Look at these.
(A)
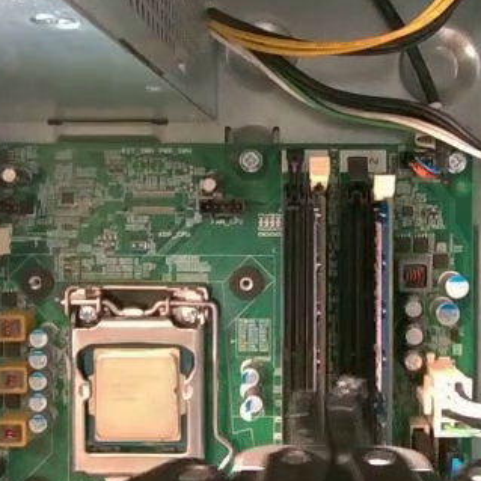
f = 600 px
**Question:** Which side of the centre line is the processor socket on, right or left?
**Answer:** Left

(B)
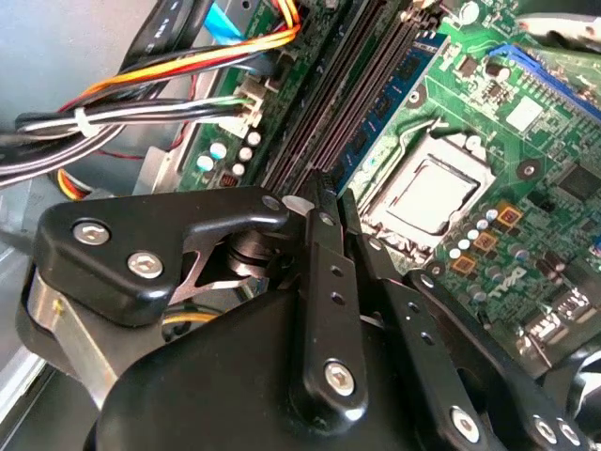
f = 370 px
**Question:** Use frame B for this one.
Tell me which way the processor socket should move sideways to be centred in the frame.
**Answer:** Left

